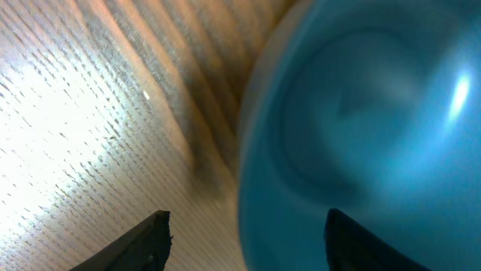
- Is the light blue cup seen at (359, 128) to the gripper's left or to its right?
a) right b) left
- a)
- need the TCP aimed at the light blue cup seen at (359, 128), camera frame up or down?
a) up b) down
- a)
- Tell me how far into the scene the light blue cup seen at (359, 128) sits, measured from the camera.
a) 13.7 centimetres b) 27.6 centimetres c) 112.8 centimetres d) 55.8 centimetres
- a)
